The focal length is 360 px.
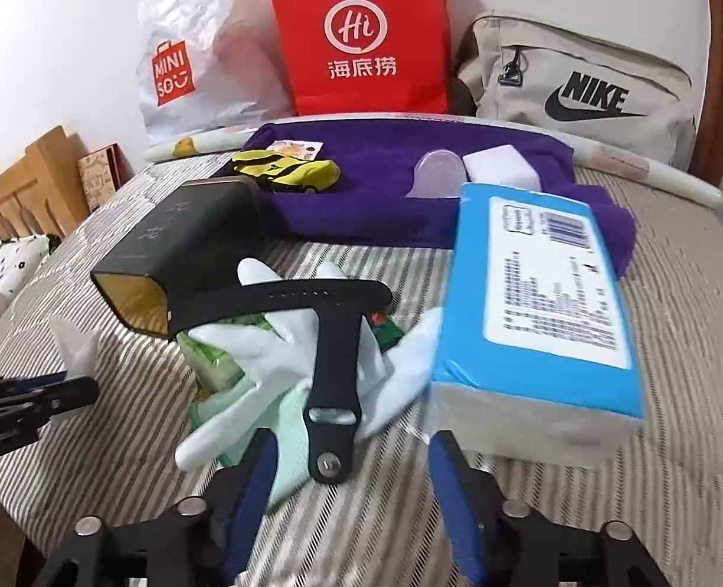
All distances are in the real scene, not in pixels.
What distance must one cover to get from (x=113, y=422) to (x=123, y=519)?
0.223 ft

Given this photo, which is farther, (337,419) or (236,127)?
(236,127)

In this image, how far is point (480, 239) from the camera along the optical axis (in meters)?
0.176

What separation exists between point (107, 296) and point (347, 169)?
10.46 inches

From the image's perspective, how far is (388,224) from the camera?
0.851ft

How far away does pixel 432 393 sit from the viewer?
0.416 ft

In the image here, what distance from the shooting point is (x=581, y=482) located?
0.134 meters

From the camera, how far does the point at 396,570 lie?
12.0cm

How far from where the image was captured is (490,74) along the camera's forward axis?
1.332 ft

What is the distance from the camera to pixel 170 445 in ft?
0.556

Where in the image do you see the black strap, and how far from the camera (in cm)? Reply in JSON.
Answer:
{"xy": [331, 410], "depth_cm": 16.1}

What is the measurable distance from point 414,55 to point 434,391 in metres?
0.460

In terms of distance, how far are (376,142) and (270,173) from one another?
5.79 inches

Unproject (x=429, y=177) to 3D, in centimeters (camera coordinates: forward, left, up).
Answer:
(30.9, -6.0, 10.5)

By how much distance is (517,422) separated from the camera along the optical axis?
123 mm

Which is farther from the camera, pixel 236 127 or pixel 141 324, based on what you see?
pixel 236 127

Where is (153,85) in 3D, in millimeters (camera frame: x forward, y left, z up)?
(447, 327, 352)

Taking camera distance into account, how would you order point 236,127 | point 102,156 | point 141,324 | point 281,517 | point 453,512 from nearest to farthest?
point 453,512, point 281,517, point 141,324, point 236,127, point 102,156
